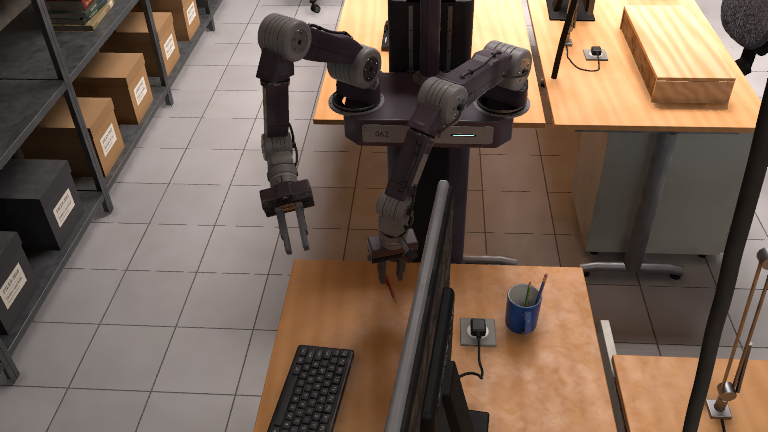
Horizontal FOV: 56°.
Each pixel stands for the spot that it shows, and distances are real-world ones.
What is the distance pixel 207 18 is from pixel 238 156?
1460 mm

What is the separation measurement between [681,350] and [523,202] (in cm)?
98.0

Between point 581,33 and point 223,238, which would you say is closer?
point 581,33

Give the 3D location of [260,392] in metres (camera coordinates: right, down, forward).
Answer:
(-0.430, 0.615, 2.496)

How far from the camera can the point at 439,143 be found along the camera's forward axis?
182.4cm

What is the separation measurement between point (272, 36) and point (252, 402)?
141.2 centimetres

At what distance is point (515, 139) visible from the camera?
3.680 meters

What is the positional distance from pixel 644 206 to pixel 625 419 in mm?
1250

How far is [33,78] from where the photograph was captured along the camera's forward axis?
2878 millimetres

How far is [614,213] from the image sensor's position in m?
2.820

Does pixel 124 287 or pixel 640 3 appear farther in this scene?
pixel 640 3

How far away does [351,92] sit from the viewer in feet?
6.073

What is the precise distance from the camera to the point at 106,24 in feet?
10.694

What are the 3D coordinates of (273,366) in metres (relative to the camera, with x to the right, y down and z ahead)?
(-0.253, 0.344, 1.638)

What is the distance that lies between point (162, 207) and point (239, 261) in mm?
559

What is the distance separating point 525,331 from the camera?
1630 millimetres

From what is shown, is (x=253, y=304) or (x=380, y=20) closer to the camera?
(x=253, y=304)

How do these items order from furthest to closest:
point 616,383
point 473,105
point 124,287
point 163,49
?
point 163,49 > point 124,287 > point 473,105 > point 616,383

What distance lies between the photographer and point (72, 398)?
249.4 cm

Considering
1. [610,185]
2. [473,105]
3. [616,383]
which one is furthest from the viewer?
[610,185]

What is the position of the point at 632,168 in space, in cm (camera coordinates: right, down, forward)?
(92.9, -17.8, 268.0)

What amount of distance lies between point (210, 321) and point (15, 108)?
3.561ft

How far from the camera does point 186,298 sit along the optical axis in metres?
2.857
